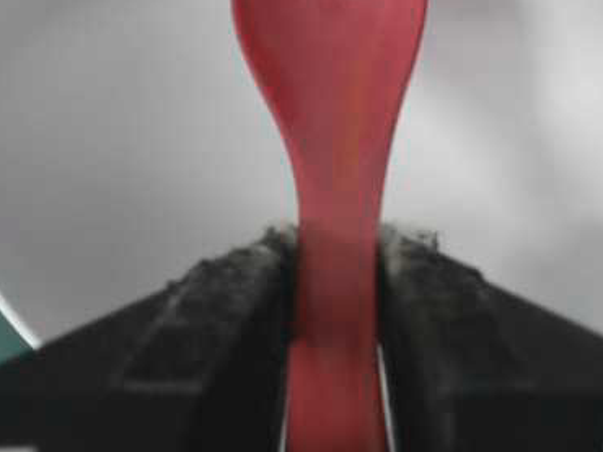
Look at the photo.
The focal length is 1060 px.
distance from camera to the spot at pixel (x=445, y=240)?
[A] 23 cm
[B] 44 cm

A

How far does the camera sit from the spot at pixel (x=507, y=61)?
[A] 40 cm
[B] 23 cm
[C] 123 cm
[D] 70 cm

B

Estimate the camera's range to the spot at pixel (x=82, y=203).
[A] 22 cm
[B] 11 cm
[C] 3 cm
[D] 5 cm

A

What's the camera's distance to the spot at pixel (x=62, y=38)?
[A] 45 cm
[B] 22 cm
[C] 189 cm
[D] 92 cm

B

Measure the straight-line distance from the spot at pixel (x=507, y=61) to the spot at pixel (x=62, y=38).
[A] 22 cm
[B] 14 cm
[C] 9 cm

C

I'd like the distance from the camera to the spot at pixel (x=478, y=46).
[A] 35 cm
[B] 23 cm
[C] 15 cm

B

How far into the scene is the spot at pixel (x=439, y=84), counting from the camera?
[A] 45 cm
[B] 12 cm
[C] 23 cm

C

